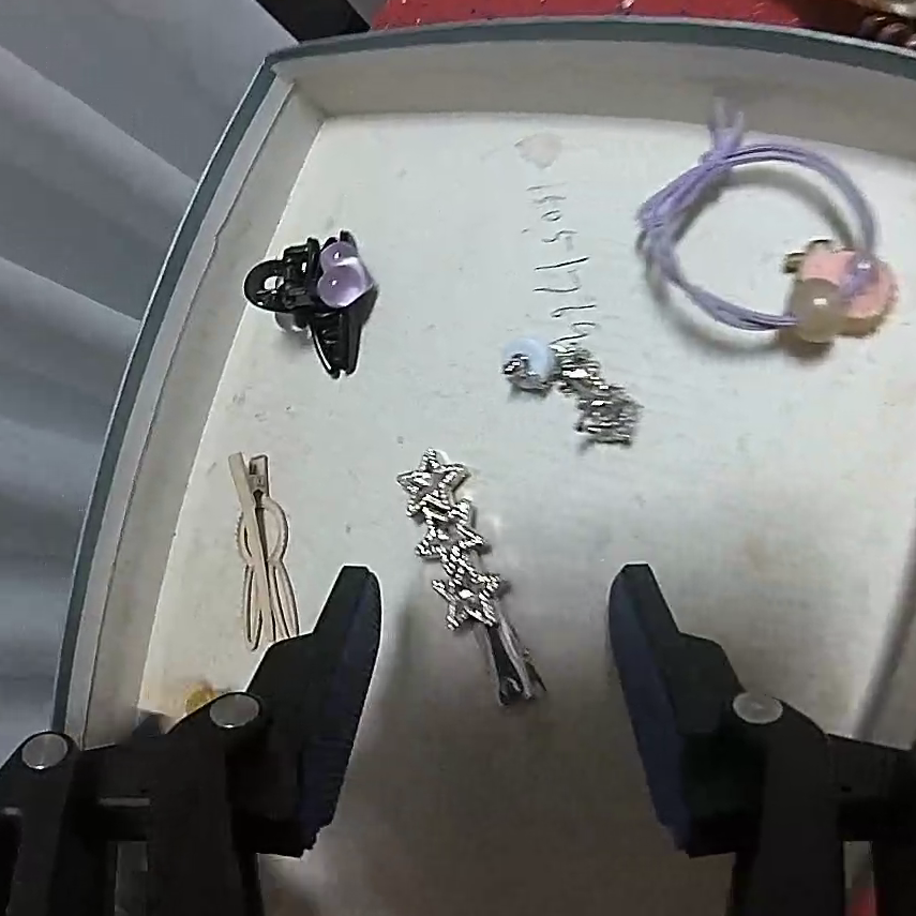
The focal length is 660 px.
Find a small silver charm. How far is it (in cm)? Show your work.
Position in the image: (536, 368)
Edges: (512, 341), (635, 428)
Span in pixels = sqrt((635 - 512)^2 + (428 - 341)^2) = 151 px
Physical span ≈ 3.6 cm
Distance = focal length * physical span / span in pixels = 660 * 3.6 / 151 = 15.7 cm
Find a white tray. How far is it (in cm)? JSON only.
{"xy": [494, 909], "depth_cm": 13.0}
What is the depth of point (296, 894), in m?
0.151
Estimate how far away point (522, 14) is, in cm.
19.5
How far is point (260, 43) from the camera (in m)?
0.345
